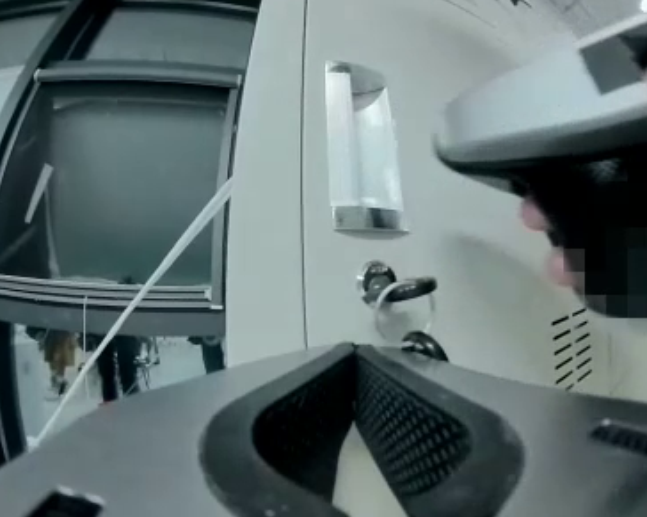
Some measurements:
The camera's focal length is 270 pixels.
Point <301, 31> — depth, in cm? ~13.6 cm.
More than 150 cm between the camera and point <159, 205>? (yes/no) No.
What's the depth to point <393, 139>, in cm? ~14.2 cm.
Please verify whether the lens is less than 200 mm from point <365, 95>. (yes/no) Yes.
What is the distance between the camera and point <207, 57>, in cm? ~100.9 cm.
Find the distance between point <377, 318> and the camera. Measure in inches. ~4.9 in.
